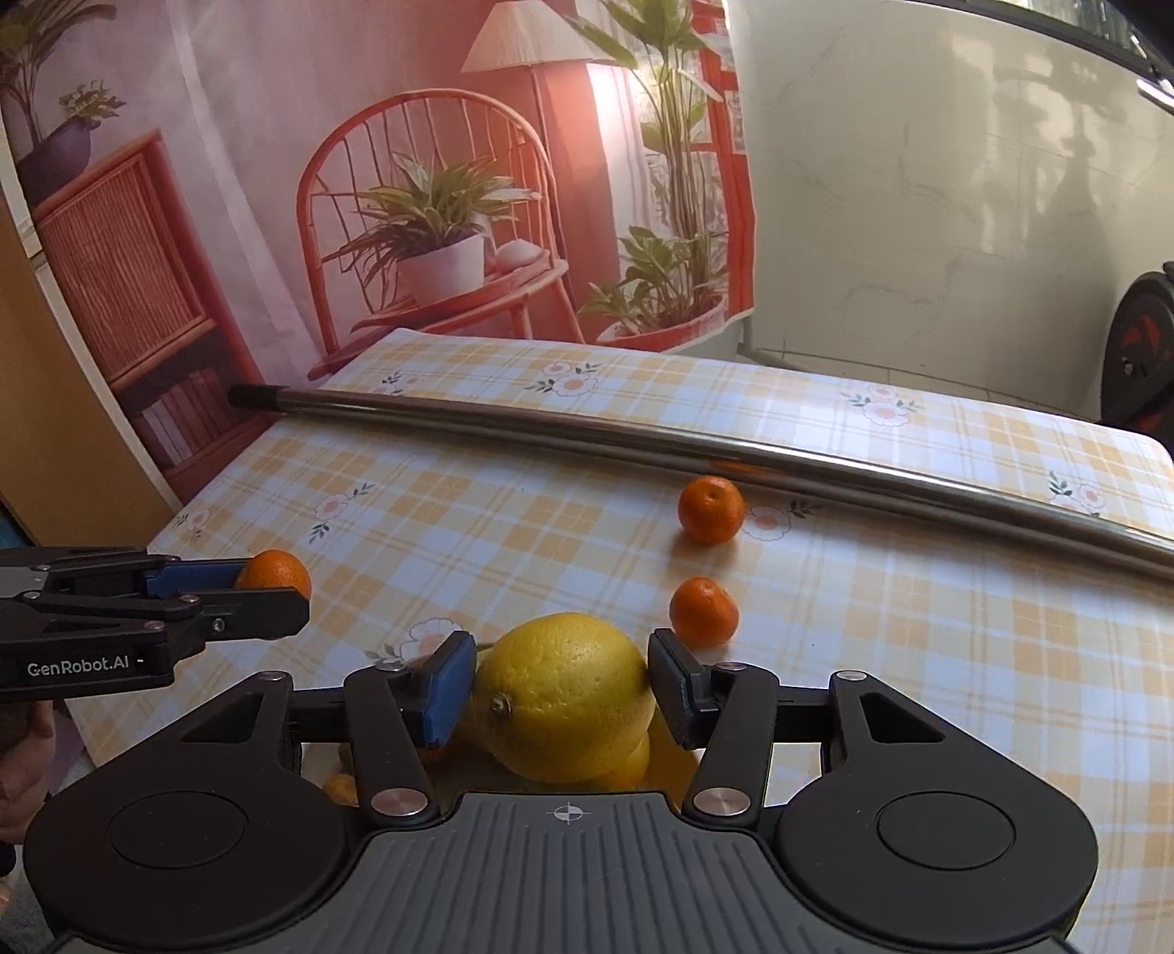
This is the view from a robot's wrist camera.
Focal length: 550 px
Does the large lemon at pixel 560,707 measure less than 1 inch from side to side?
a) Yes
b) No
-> b)
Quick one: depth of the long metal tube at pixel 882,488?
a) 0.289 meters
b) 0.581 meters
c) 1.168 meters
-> a)
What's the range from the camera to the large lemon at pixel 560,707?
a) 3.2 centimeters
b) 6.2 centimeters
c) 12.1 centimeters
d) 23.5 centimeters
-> c)
